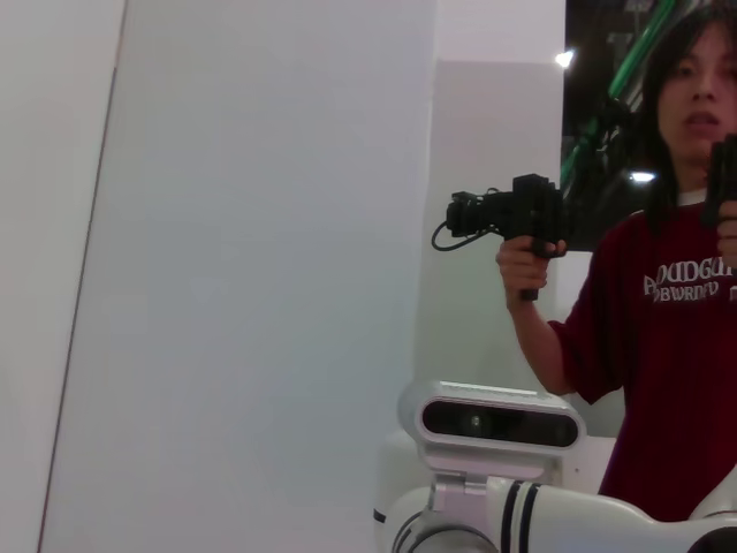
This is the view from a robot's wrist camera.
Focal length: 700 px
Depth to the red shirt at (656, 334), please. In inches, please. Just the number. 39.3
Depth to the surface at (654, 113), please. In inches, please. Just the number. 42.1
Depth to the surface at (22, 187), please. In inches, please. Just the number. 26.8
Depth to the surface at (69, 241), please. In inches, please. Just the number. 30.1
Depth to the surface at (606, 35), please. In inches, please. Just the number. 180.2
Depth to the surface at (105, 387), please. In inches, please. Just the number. 30.0
